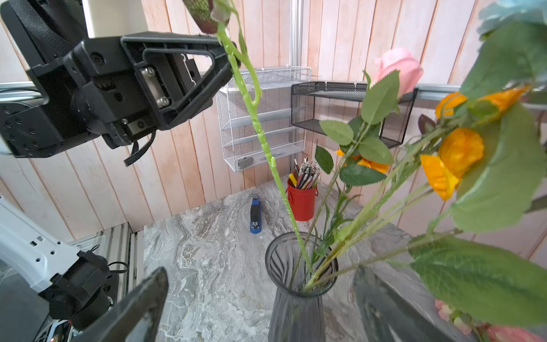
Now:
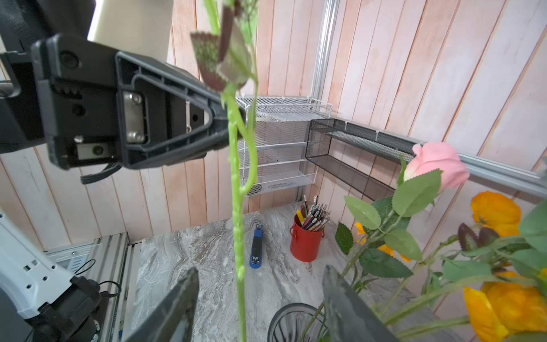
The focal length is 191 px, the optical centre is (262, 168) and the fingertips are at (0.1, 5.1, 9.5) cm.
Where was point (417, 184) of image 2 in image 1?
[379, 89]
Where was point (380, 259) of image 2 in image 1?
[358, 172]
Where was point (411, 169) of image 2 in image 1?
[374, 80]
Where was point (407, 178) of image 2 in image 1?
[371, 87]
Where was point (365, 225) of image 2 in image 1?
[341, 142]
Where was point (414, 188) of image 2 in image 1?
[378, 94]
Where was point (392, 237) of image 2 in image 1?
[366, 147]
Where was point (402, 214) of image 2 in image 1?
[371, 122]
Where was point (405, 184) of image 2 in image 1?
[369, 92]
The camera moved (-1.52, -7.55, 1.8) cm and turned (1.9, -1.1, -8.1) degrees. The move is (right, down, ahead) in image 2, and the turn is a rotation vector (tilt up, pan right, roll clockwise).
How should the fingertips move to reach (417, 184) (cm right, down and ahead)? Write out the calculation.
Match in image 1: (379, 89)
Lens distortion: small, but non-square pixels can throw off triangulation
Depth ~ 20.7 cm
Right of the camera ~ 16.9 cm
Down from the camera ~ 1.6 cm
Offset = (right, down, depth) - fingertips = (16.9, 1.6, 20.7) - (0.1, 5.1, 9.5) = (16.8, -3.5, 11.2) cm
Between the fingers? no
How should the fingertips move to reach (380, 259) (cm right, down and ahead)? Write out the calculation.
Match in image 1: (358, 172)
Lens distortion: small, but non-square pixels can throw off triangulation
Depth ~ 24.1 cm
Right of the camera ~ 14.9 cm
Down from the camera ~ 10.7 cm
Offset = (right, down, depth) - fingertips = (14.9, 10.7, 24.1) - (0.1, 5.1, 9.5) = (14.8, 5.6, 14.6) cm
Between the fingers? no
